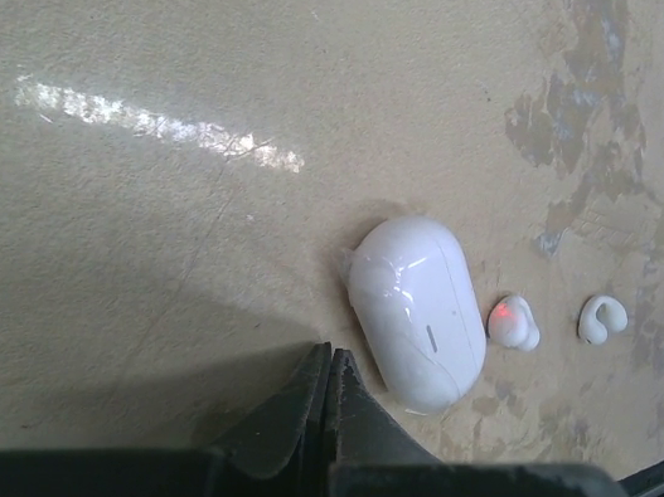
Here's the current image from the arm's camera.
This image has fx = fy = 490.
the white case located at (416,311) max extent = 6.2 centimeters
est. distance the counter located at (136,223) to the white case located at (416,311) = 7.6 centimeters
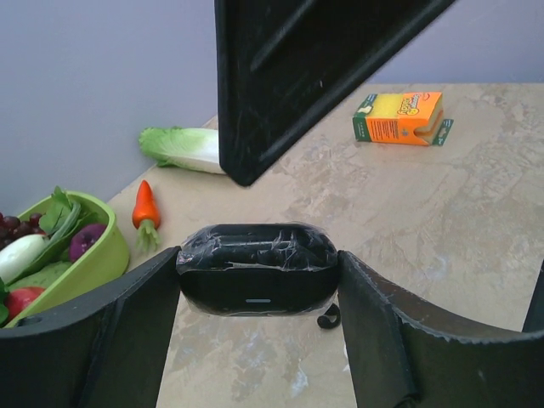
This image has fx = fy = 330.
the black oval case located at (257,268) max extent = 6.4 centimeters
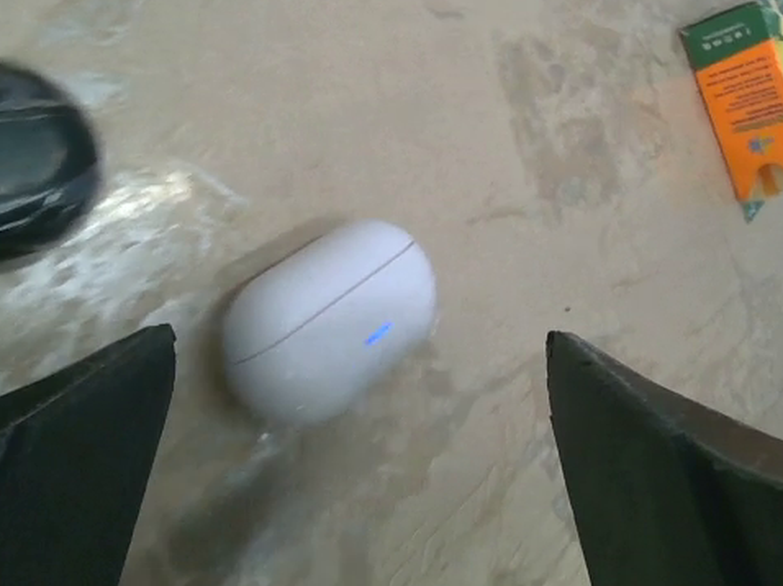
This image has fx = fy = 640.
the charging case located at (330,320) max extent = 6.5 centimeters
